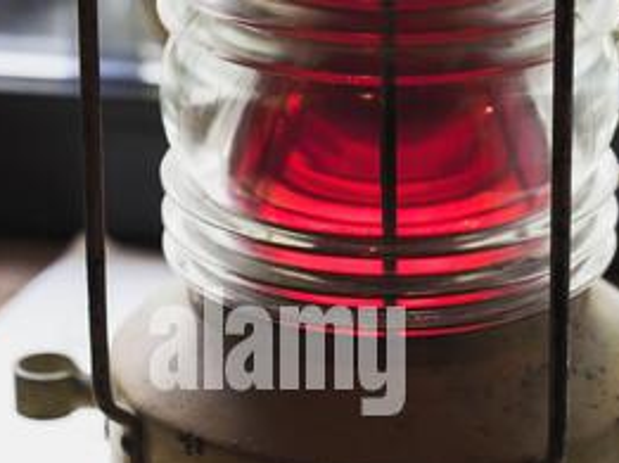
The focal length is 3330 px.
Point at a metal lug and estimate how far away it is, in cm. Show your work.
Pixel: (50, 388)
Edge pixels: (15, 381), (93, 397)
Span in pixels = √((93 - 15)² + (397 - 381)²) = 80 px
Real span ≈ 2.7 cm
Depth = focal length · real span / span in pixels = 3330 · 2.7 / 80 = 112.4 cm
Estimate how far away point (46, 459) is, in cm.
119.9
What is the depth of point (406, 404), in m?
1.034
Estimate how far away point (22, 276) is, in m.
1.356
